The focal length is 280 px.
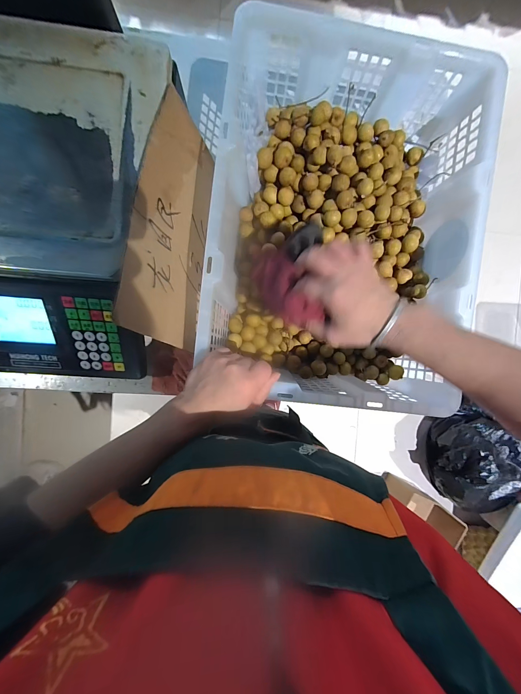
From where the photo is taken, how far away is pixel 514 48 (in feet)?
3.822

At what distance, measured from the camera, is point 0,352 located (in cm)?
42.3

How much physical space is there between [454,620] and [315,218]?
44.3 centimetres

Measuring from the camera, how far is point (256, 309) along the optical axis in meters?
0.469

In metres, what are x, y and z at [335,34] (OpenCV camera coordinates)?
(0.092, -0.374, 0.354)

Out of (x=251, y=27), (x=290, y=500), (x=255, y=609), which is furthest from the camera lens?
(x=251, y=27)

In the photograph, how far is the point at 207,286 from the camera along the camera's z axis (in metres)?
0.346

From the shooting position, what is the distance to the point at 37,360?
0.435 m

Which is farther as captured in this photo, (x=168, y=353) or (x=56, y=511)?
(x=168, y=353)

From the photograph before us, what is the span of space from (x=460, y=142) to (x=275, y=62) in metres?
0.276

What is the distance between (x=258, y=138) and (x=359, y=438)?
51.19 inches

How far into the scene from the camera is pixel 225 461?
10.77 inches

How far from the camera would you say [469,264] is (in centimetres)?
36.0

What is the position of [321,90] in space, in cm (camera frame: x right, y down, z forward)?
(8.7, -35.9, 41.0)

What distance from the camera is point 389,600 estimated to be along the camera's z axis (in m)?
0.133

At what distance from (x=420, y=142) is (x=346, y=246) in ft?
1.035

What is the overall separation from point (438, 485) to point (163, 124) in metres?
1.622

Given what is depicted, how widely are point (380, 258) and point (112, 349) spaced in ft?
1.428

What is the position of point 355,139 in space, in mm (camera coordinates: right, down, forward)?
(141, -302, 422)

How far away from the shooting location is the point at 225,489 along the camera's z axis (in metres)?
0.201

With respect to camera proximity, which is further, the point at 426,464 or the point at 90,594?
the point at 426,464

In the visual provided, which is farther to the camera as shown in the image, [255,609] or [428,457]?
[428,457]

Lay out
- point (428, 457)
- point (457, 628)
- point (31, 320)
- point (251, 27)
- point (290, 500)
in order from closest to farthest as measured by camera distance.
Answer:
point (457, 628), point (290, 500), point (251, 27), point (31, 320), point (428, 457)
